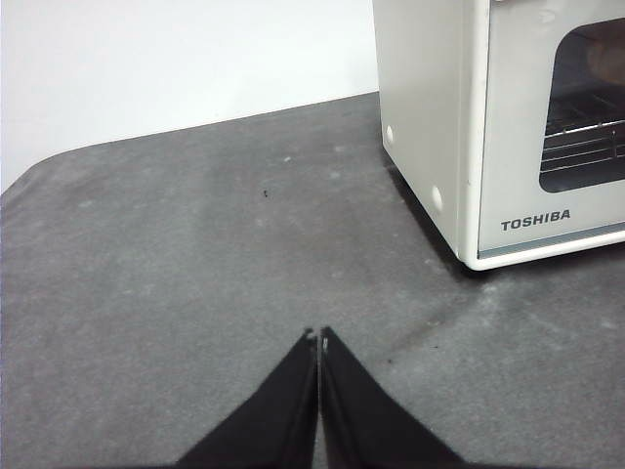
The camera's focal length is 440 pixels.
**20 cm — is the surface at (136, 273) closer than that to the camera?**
no

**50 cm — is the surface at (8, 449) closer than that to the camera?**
yes

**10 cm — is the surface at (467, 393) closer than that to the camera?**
no

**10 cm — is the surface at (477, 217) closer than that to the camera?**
no

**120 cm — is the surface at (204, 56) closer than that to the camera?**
yes

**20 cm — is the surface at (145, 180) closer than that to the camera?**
no

